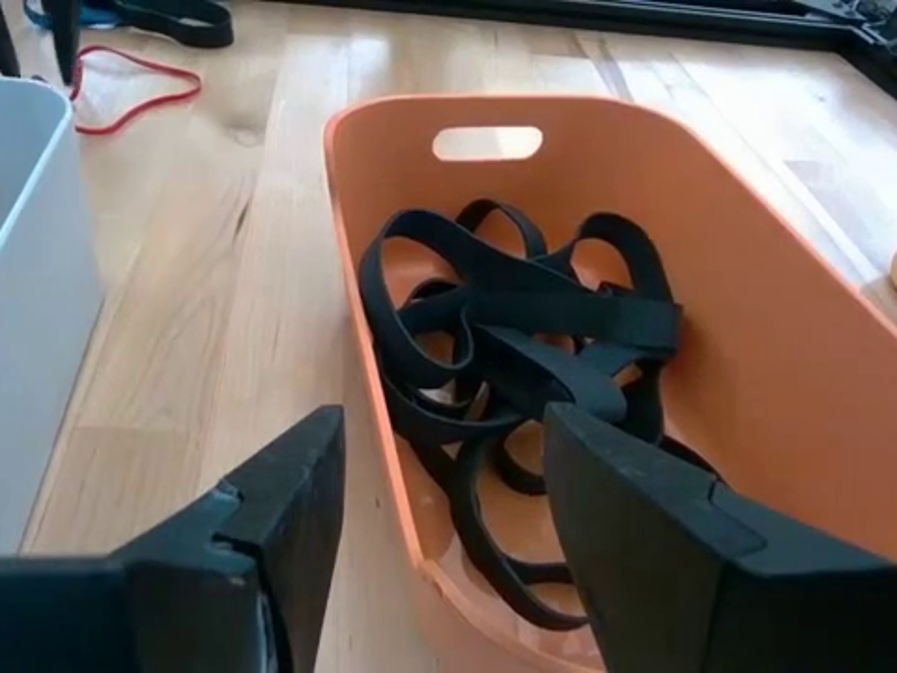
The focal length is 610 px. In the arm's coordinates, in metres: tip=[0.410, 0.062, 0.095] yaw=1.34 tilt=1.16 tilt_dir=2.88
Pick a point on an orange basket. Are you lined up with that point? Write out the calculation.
Orange basket: pixel (813, 404)
Spot straight below the gripper: (386, 635)
Offset right in the image ≈ 0.132 m
Offset up in the image ≈ 0.058 m
Image right, in the arm's axes = (cos(yaw), sin(yaw)) = (cos(1.34), sin(1.34)) = (0.229, 0.973)
Image up, in the arm's axes = (-sin(yaw), cos(yaw)) = (-0.973, 0.229)
Move = offset right * image right + offset up * image up = 0.132 * (0.229, 0.973) + 0.058 * (-0.973, 0.229) = (-0.026, 0.142) m
New position = tip + move = (0.410, 0.062) + (-0.026, 0.142) = (0.384, 0.204) m
Length of the move = sqrt((-0.026)^2 + 0.142^2) = 0.144 m
Lined up (within 0.02 m)? 0.144 >= 0.02, so no
